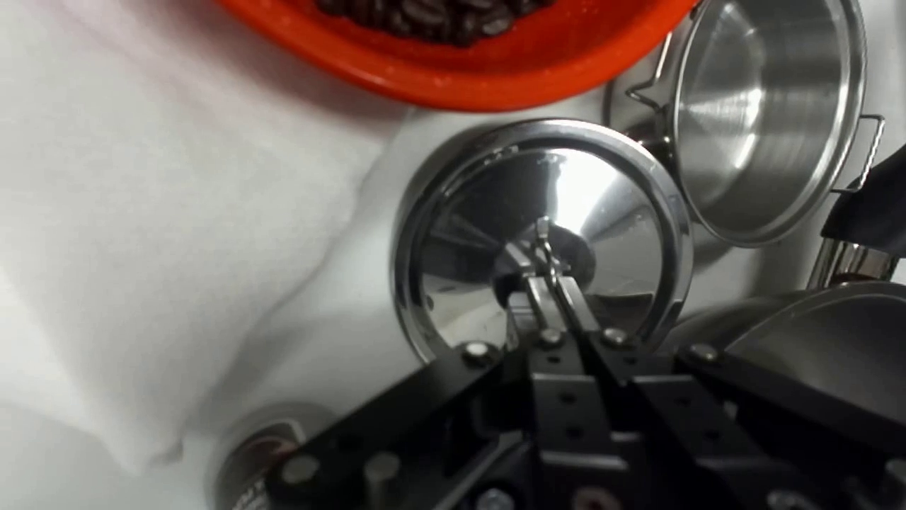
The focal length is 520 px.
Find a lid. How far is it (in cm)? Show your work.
Pixel: (561, 171)
Edges: (395, 246), (688, 225)
Size in the image = √((688 − 395)² + (246 − 225)²) = 294 px
Actual size ≈ 10.1 cm
Depth = focal length × actual size ÷ size in the image = 520 × 10.1 ÷ 294 = 17.9 cm
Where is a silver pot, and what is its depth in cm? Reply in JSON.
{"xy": [750, 135], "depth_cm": 22.2}
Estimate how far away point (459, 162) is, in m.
0.157
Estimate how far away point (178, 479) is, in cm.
15.1
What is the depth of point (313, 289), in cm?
15.7
